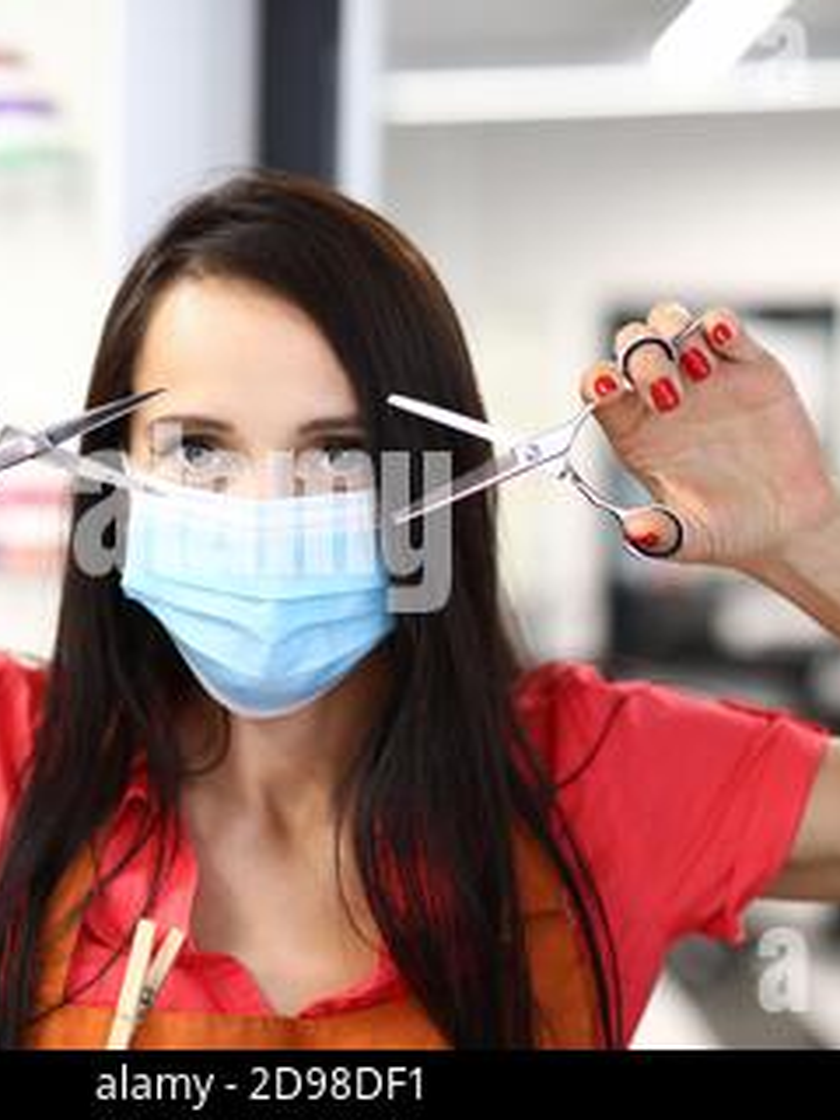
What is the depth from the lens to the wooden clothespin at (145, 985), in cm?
81.1
